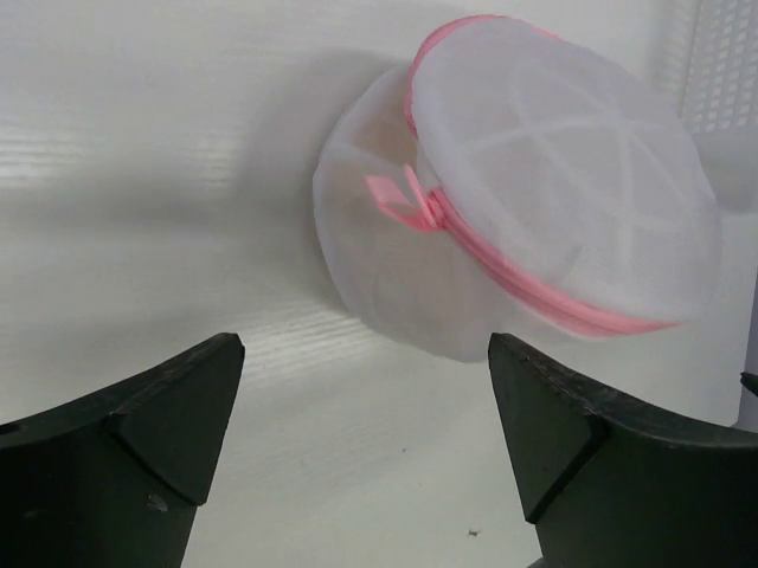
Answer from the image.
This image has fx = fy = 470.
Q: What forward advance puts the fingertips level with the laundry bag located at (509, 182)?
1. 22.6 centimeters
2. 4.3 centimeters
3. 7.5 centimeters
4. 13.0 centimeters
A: 2. 4.3 centimeters
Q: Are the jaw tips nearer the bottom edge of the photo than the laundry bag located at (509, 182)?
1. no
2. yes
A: 2. yes
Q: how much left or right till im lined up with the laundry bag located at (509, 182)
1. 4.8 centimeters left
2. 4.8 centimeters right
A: 2. 4.8 centimeters right
